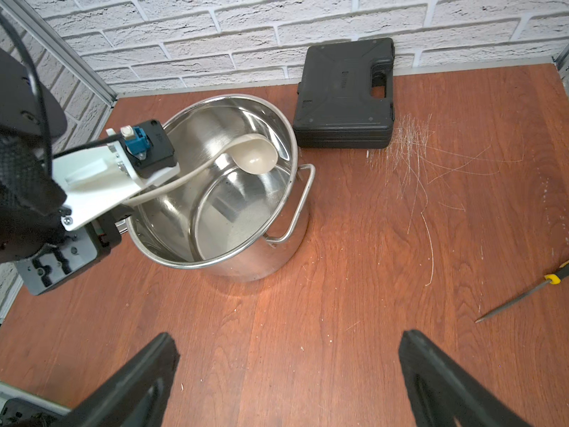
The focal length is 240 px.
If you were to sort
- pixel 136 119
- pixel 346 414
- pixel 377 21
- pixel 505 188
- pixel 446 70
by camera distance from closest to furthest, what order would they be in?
pixel 346 414, pixel 505 188, pixel 377 21, pixel 446 70, pixel 136 119

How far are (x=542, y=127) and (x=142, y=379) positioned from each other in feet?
2.128

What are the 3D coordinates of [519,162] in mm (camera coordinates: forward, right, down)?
(408, 411, -84)

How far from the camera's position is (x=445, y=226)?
395mm

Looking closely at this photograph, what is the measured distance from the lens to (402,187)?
0.435m

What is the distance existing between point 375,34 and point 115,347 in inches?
30.33

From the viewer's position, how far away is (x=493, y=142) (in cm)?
43.1

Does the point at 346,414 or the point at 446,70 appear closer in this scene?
the point at 346,414

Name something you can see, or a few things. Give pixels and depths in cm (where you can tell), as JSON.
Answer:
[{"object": "steel pot", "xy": [256, 266], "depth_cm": 35.3}, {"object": "spoon", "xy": [256, 155]}]

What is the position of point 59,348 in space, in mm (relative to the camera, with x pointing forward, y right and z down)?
(471, -430, 241)

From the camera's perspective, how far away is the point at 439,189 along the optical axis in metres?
0.420

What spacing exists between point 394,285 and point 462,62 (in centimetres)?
49.2

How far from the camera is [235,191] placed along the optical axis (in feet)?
1.653

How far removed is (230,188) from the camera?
0.507 metres

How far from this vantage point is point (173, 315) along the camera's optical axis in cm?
44.6

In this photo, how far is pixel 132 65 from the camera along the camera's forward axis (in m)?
0.684

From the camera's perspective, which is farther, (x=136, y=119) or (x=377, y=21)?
(x=136, y=119)

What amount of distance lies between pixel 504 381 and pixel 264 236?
360 mm
